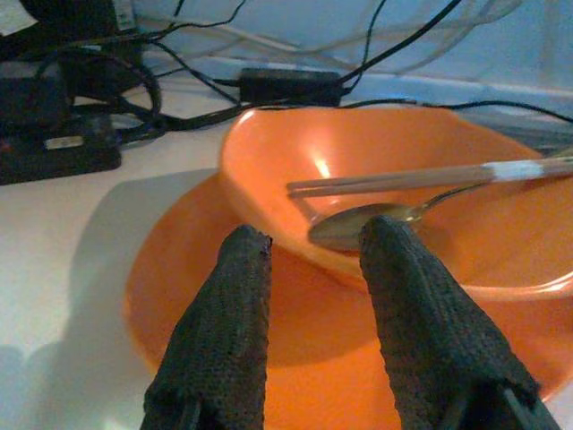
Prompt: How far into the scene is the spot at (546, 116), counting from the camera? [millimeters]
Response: 485 mm

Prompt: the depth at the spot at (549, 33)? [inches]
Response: 17.3 in

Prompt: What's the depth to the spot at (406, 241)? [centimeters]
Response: 8.3 cm

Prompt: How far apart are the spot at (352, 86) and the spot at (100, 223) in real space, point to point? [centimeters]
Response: 36.6 cm

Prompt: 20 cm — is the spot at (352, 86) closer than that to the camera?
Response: No

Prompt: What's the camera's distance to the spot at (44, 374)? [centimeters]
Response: 15.5 cm

